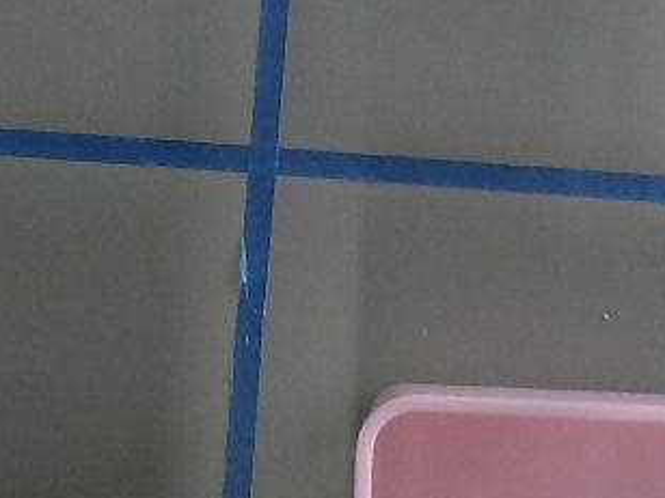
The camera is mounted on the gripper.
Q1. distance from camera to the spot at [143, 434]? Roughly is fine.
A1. 0.37 m

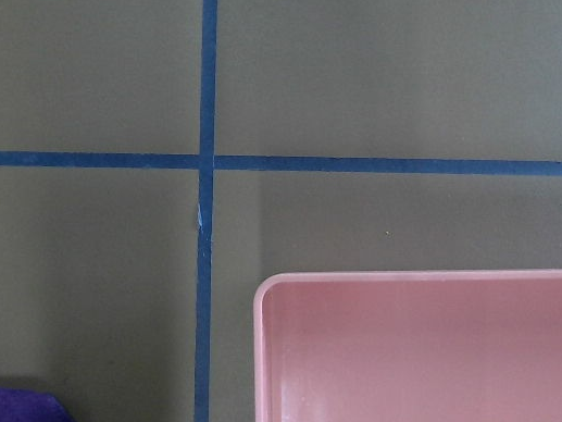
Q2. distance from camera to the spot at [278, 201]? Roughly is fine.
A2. 0.36 m

